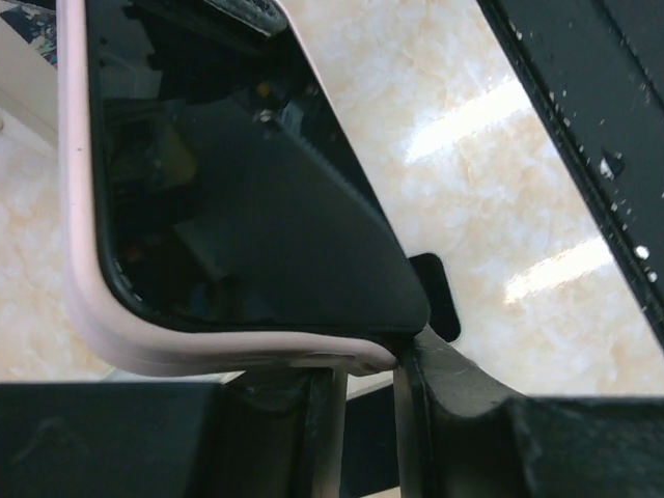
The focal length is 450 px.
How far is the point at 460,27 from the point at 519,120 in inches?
3.60

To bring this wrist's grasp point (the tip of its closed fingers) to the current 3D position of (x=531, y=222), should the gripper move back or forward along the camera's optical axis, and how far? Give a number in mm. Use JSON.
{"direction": "forward", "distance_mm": 174}

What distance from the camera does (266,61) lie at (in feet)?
0.42

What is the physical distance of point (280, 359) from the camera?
8.6 centimetres

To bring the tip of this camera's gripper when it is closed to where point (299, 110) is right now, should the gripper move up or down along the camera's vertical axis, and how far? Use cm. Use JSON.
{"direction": "up", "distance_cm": 5.8}

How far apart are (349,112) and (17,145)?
0.36 metres

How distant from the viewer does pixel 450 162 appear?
345 millimetres

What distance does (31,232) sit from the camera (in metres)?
0.48

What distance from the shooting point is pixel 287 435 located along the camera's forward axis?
0.06 metres

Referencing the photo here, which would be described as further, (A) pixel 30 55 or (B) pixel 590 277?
(A) pixel 30 55

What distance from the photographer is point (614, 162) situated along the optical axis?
0.30 m

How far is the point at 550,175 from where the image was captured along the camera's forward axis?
1.052ft

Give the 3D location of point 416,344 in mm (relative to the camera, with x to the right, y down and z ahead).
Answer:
(19, 22, 101)

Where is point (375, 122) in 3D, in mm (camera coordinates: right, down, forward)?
(36, -104, 367)

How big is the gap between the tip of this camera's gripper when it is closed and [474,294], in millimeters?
208

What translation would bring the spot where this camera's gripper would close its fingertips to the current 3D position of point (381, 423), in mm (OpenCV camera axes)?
(26, 115, 193)

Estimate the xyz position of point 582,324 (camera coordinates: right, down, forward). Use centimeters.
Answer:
(17.9, 5.4, 30.7)

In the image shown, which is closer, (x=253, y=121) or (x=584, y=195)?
(x=253, y=121)

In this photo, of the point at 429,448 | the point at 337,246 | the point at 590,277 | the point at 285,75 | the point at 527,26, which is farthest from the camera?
the point at 527,26

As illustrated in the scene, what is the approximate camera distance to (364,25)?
376 millimetres

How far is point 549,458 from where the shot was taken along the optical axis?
0.03 m

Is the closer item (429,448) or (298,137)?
(429,448)

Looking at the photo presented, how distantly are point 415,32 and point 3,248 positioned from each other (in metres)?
0.46

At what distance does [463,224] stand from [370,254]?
24.7 cm

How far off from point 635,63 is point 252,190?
1.100 feet

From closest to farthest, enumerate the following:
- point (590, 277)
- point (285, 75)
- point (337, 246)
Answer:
point (337, 246) → point (285, 75) → point (590, 277)

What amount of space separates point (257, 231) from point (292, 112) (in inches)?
1.83
